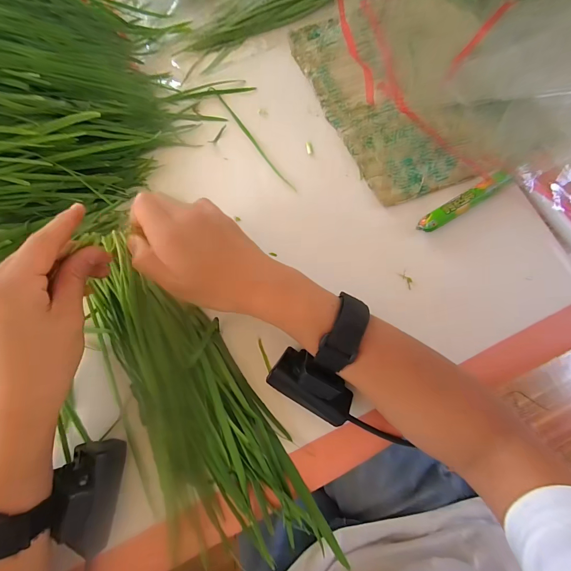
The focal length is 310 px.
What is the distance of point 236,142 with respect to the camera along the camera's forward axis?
357 millimetres

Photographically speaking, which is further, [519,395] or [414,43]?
[519,395]

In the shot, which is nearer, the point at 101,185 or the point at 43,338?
the point at 43,338

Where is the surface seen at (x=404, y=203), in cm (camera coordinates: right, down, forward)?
(12.5, -8.7, 32.9)

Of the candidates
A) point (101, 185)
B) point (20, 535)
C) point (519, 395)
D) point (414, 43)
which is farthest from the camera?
point (519, 395)

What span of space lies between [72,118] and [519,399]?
1338 mm

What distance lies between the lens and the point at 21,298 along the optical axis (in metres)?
0.184

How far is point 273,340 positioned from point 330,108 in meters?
0.281

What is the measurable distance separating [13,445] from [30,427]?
1.1 centimetres

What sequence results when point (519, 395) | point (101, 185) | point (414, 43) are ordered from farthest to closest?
point (519, 395)
point (414, 43)
point (101, 185)

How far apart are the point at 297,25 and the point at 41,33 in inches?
11.36

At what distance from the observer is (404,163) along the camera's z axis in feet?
1.126

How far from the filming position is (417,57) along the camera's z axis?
37.5 cm

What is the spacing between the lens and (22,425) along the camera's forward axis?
0.632ft

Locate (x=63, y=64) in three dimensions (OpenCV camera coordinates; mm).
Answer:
(-224, -222, 316)

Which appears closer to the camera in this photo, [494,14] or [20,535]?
[20,535]

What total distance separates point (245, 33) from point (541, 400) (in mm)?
1377

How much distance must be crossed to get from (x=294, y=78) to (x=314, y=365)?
1.141ft

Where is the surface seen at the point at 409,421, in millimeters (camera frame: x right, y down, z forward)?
(92, 100, 230)

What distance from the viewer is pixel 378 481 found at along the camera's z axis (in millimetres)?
352

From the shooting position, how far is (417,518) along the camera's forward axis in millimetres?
339

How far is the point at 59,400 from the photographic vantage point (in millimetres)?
207

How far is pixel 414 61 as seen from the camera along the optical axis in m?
0.374
